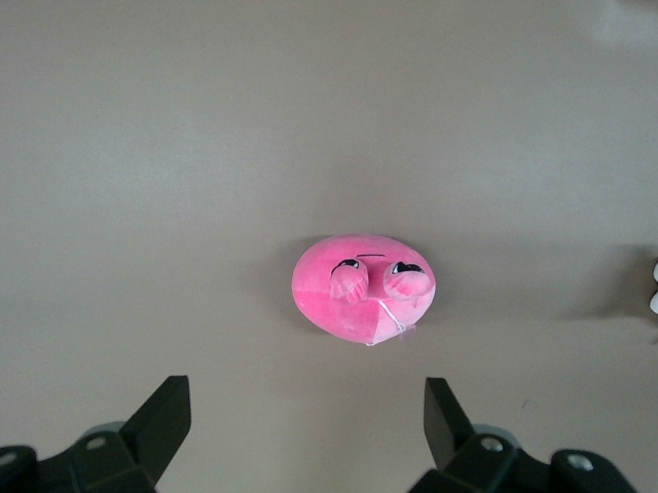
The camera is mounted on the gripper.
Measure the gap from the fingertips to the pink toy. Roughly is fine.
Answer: 29 centimetres
